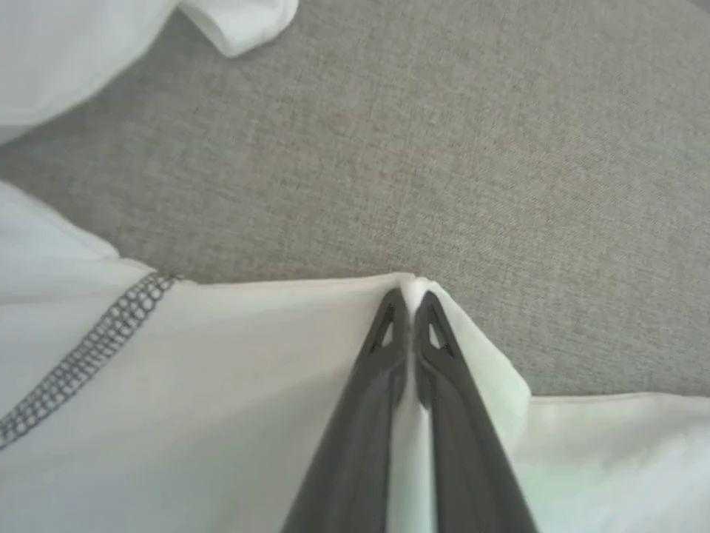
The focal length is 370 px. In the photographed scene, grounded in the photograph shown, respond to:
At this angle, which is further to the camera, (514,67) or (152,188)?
(514,67)

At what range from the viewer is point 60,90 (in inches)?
3.61

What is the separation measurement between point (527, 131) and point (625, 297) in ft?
0.222

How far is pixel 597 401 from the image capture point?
109 millimetres

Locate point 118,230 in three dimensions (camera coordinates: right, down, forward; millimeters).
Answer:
(-58, -9, 95)

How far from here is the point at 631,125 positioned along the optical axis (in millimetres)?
124

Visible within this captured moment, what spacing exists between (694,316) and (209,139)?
0.177 meters

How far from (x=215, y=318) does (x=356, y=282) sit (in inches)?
1.44

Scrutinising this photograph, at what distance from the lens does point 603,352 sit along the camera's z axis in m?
0.114

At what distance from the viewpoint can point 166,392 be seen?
91 mm

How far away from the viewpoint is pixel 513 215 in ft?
0.371

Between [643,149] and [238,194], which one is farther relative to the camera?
[643,149]

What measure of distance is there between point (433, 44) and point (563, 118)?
52mm

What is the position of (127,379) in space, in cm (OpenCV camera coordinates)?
(-5.3, 2.6, 9.0)

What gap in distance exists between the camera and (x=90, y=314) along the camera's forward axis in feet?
0.294

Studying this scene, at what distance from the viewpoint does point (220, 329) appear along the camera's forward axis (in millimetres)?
94

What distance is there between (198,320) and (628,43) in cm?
18.0

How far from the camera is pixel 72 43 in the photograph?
9.1 cm

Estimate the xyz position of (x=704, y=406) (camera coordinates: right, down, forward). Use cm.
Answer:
(12.5, 5.0, 11.4)

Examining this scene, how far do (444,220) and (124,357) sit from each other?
91mm

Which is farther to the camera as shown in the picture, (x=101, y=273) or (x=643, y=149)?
(x=643, y=149)
